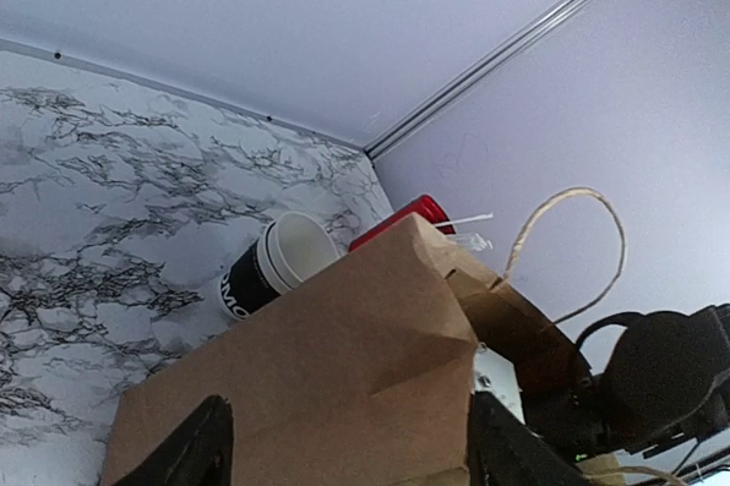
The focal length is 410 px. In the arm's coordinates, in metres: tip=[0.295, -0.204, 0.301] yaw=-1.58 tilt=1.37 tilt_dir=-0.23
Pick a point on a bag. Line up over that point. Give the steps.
Bag: pixel (344, 381)
Spot straight below the gripper: (76, 467)
Error right in the picture: about 0.041 m
Error up in the picture: about 0.034 m
Picture right, in the arm's axes = (cos(yaw), sin(yaw)) = (cos(-1.58), sin(-1.58)) = (-0.009, -1.000)
Picture up, in the arm's axes = (-sin(yaw), cos(yaw)) = (1.000, -0.009)
Move = error right * picture right + error up * picture up = 0.041 * (-0.009, -1.000) + 0.034 * (1.000, -0.009) = (0.034, -0.041) m
New position = tip + move = (0.295, -0.204) + (0.034, -0.041) = (0.329, -0.245) m
Length of the move = sqrt(0.034^2 + (-0.041)^2) = 0.053 m
Lined up before moving (within 0.02 m)? 0.053 >= 0.02, so no
